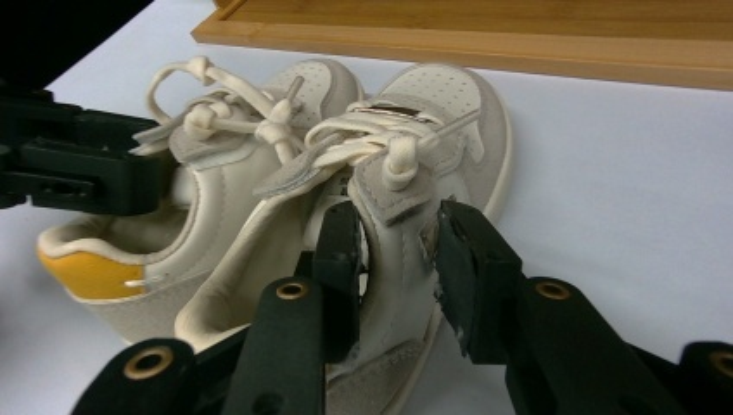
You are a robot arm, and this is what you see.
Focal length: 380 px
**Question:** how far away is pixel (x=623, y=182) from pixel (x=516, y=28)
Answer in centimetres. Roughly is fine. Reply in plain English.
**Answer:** Approximately 11 centimeters.

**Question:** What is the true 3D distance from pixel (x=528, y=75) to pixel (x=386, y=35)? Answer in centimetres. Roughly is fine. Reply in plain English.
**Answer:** I'd say 9 centimeters.

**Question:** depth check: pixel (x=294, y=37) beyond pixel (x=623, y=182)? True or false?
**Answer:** true

